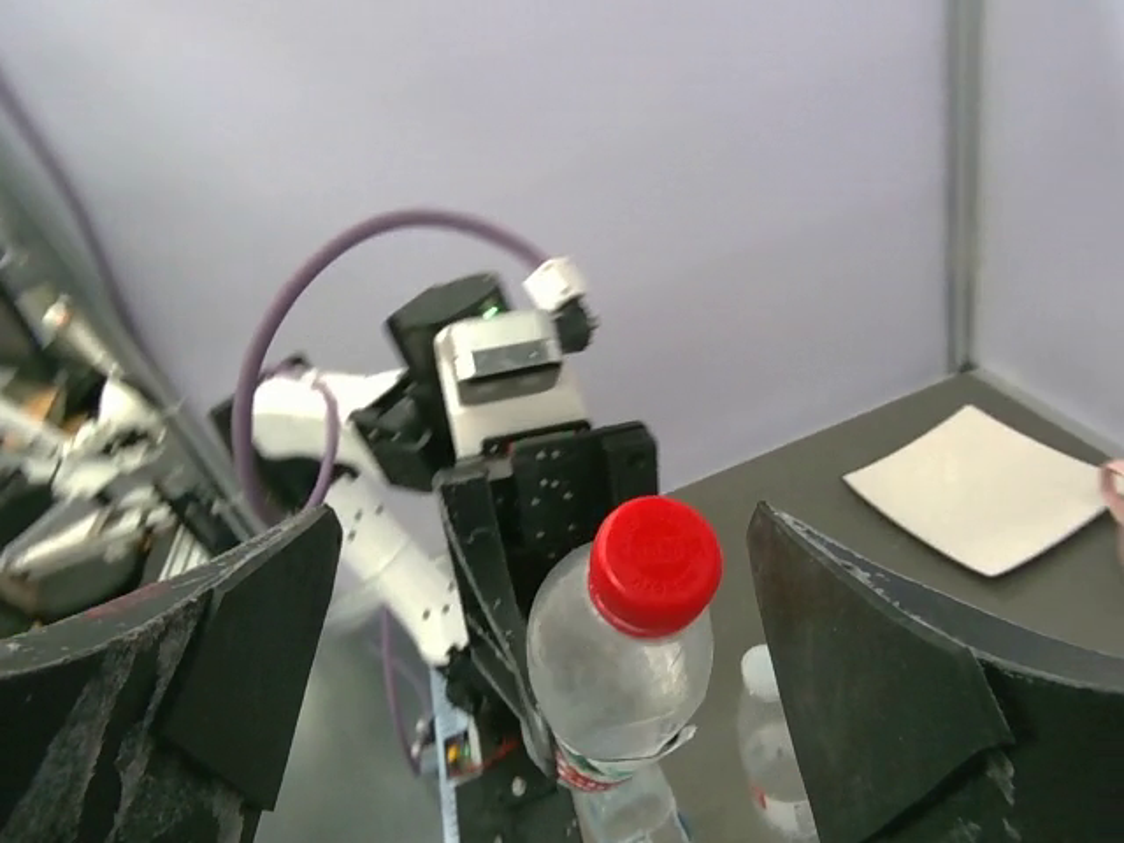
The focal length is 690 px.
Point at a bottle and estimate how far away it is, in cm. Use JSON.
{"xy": [619, 624], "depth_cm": 16.7}
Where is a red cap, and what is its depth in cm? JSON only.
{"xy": [657, 554], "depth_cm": 16.3}
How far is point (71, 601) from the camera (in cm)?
153.3
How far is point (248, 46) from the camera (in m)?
0.650
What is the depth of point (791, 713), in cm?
12.5
